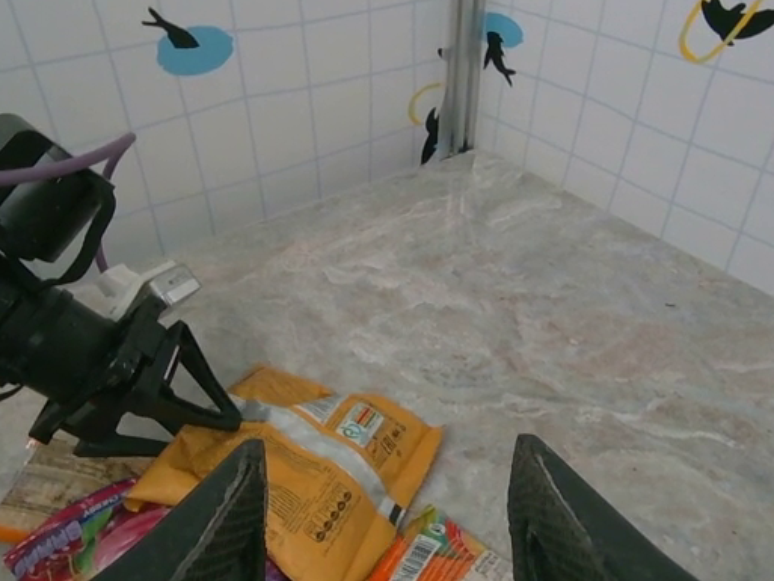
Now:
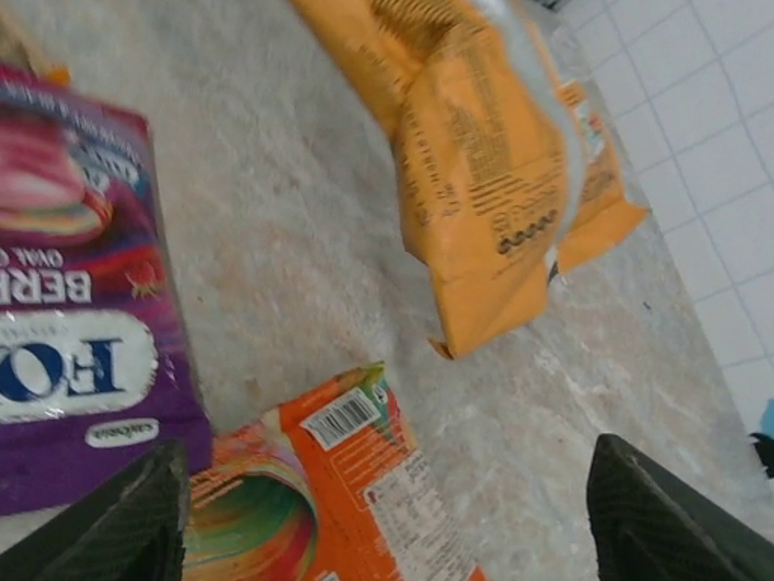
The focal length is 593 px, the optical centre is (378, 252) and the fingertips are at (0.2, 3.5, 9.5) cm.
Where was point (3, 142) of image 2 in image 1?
[132, 525]
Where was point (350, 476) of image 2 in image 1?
out of view
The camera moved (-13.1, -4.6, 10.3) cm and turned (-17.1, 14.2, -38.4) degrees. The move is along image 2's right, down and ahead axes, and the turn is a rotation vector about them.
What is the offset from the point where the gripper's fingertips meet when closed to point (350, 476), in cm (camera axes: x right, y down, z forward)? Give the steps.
Match in image 1: out of view, so can't triangulate
Depth ≈ 24.5 cm
Right of the camera = (x - centre x) × depth / focal length = (350 - 378) × 24.5 / 593 = -1.2 cm
Down from the camera = (y - centre y) × depth / focal length = (476 - 252) × 24.5 / 593 = 9.3 cm
From the fingertips = (right, down, depth) - fingertips = (-1.2, 9.3, 24.5) - (0.2, 3.5, 9.5) = (-1.4, 5.8, 15.0) cm
Would closing now pinch that exact spot? no
